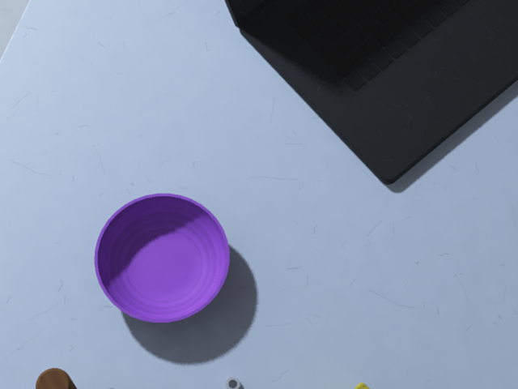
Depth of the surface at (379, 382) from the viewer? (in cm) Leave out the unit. 126
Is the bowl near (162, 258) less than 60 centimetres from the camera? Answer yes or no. No
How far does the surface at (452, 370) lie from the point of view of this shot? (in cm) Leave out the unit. 127
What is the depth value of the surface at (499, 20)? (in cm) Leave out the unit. 138
